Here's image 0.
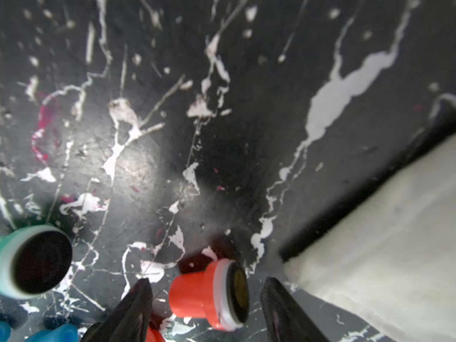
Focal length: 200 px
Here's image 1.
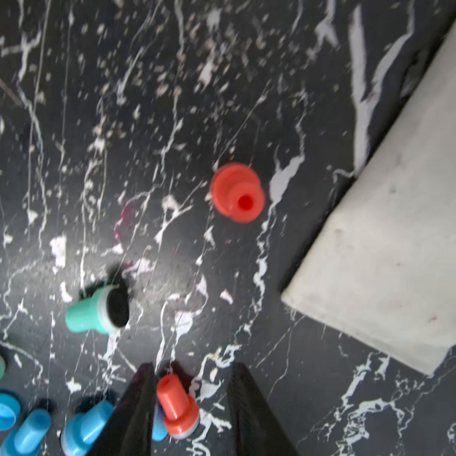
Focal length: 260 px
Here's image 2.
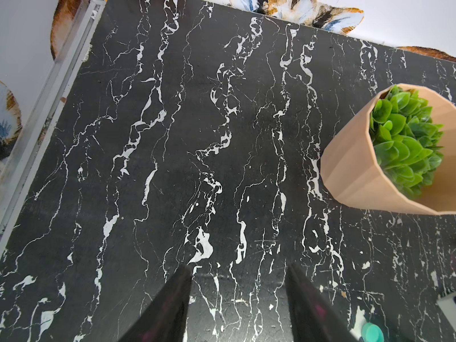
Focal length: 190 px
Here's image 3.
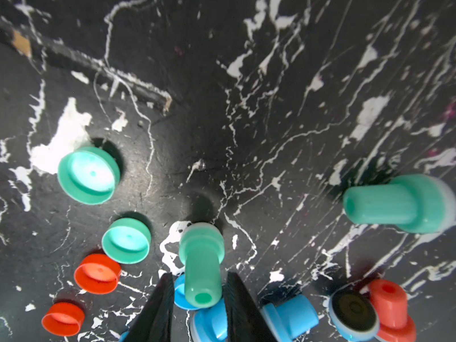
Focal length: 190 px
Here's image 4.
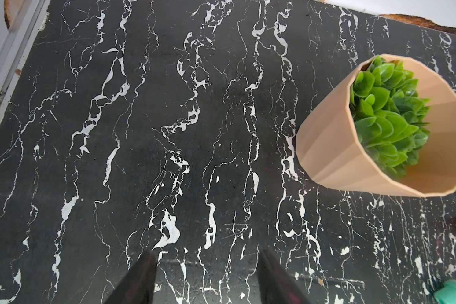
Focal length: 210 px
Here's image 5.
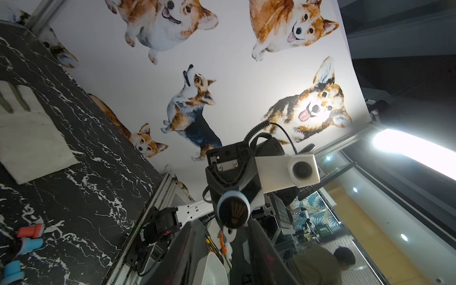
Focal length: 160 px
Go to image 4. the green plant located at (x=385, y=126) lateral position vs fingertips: 16 cm right
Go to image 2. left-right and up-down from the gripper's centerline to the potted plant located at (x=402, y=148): 16 cm right, 2 cm up
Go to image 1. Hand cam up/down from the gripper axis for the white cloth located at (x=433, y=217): up
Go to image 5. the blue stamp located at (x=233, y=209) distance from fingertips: 5 cm
